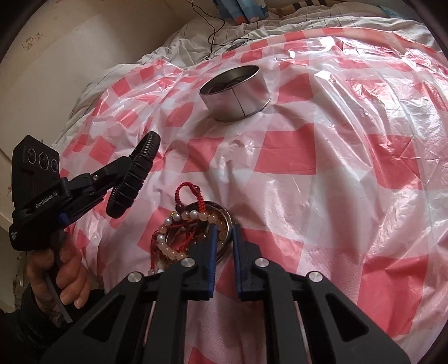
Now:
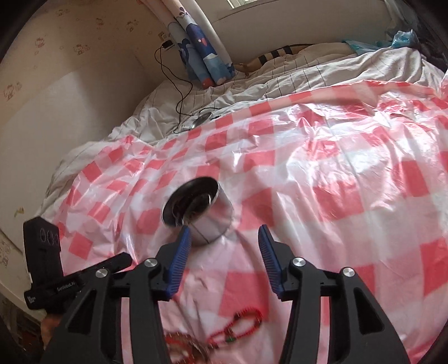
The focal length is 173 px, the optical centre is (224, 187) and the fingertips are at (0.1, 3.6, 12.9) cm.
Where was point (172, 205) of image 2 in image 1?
[209, 90]
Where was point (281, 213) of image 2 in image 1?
[319, 87]
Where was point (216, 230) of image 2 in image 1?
[254, 107]
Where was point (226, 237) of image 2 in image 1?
[264, 112]
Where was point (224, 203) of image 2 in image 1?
[262, 85]
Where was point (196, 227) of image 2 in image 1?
[236, 94]
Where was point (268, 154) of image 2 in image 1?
[302, 61]
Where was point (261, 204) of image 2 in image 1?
[299, 84]
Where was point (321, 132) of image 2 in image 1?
[351, 55]
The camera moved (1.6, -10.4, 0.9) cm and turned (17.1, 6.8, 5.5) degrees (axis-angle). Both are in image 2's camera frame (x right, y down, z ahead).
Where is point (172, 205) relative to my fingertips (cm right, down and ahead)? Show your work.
In image 1: (209, 90)
Lens distortion: too large to triangulate
Estimated depth ≈ 26.5 cm
Right of the camera ≈ -8.3 cm
Down from the camera ≈ 2.8 cm
Offset = (right, down, depth) - fingertips = (-8.3, 2.8, 26.5) - (0.1, 3.6, 12.9) = (-8.4, -0.8, 13.6) cm
Between the fingers? no
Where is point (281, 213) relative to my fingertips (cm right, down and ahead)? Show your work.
In image 1: (319, 87)
Lens distortion: too large to triangulate
Estimated depth ≈ 18.8 cm
Right of the camera ≈ 6.5 cm
Down from the camera ≈ 2.9 cm
Offset = (right, down, depth) - fingertips = (6.5, 2.9, 18.8) - (0.1, 3.6, 12.9) = (6.4, -0.7, 5.9) cm
Between the fingers? no
